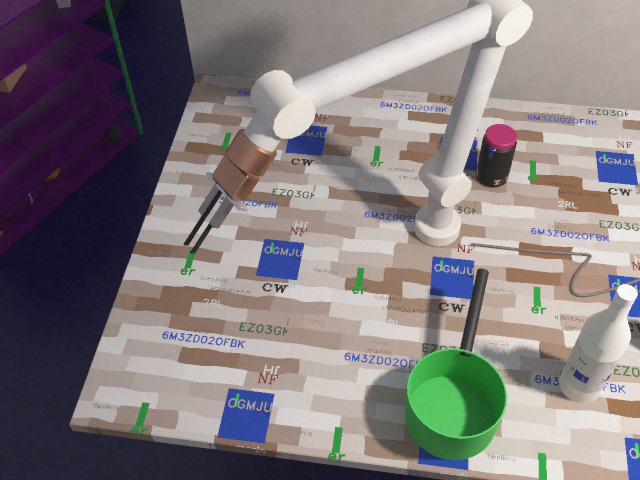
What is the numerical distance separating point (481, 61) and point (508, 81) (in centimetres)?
60.0

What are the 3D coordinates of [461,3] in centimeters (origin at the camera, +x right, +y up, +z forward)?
(31.5, 52.6, 175.0)

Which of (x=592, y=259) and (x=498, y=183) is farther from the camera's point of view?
(x=498, y=183)

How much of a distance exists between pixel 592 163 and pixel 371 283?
0.62m

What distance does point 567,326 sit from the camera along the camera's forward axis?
60.44 inches

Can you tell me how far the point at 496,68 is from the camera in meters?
1.35

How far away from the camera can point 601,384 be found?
4.532 ft

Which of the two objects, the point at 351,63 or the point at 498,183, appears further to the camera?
the point at 498,183

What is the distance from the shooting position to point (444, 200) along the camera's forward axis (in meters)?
1.54

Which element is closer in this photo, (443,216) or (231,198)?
(231,198)

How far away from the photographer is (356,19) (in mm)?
1823

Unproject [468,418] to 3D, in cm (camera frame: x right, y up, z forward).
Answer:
(26.7, -32.0, 141.4)

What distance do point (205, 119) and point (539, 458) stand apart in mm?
1089

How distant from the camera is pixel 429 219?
64.46 inches

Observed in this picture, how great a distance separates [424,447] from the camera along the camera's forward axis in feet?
4.51

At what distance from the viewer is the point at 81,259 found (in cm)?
263.6

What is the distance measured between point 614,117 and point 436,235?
0.61m
